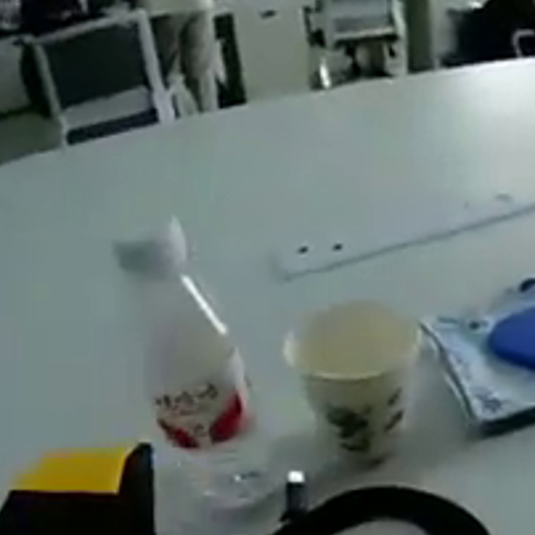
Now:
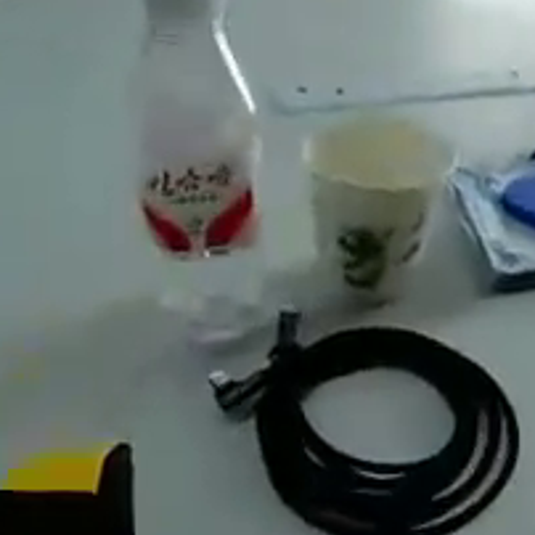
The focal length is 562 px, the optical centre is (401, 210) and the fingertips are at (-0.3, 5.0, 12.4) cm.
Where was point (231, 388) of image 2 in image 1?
out of view
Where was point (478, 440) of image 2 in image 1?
out of view
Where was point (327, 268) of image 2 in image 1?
[325, 437]
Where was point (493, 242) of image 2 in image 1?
[478, 389]
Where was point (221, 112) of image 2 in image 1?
[200, 343]
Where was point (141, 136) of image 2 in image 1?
[145, 354]
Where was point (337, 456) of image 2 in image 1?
out of view
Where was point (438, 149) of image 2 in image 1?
[403, 329]
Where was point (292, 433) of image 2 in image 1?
out of view
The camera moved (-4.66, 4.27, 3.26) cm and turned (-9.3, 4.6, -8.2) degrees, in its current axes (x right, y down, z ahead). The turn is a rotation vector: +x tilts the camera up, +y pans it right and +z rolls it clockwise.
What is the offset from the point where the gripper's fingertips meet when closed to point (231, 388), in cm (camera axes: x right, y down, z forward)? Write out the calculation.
Same point in image 1: out of view, so can't triangulate
Estimated depth ≈ 22.8 cm
Right of the camera ≈ -7.4 cm
Down from the camera ≈ 7.7 cm
From the fingertips = (right, down, depth) - fingertips = (-7.4, 7.7, 22.8) - (-0.3, 5.0, 12.4) = (-7.1, 2.7, 10.4) cm
If I closed now, would that point be between the fingertips? no
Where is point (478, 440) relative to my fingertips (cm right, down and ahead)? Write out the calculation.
Same point in image 1: out of view, so can't triangulate
Estimated depth ≈ 23.3 cm
Right of the camera ≈ 3.4 cm
Down from the camera ≈ 10.2 cm
From the fingertips = (right, down, depth) - fingertips = (3.4, 10.2, 23.3) - (-0.3, 5.0, 12.4) = (3.7, 5.2, 10.9) cm
If I closed now, would that point be between the fingertips? no
